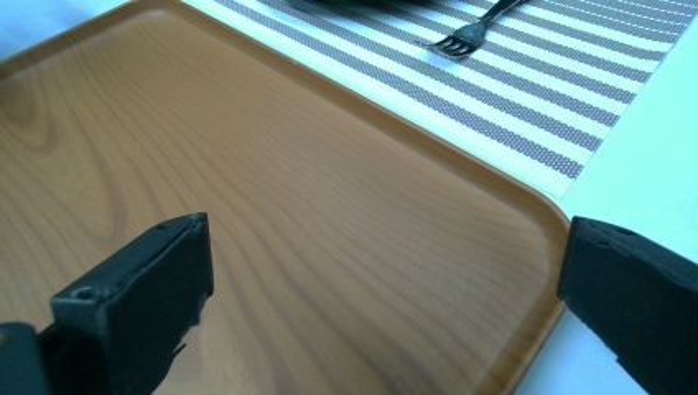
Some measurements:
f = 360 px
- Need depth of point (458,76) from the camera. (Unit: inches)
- approx. 8.9 inches
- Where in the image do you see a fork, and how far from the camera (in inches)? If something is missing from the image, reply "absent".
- (473,30), 9.8 inches
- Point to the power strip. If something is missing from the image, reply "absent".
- absent
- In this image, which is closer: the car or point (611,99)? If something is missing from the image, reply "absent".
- absent
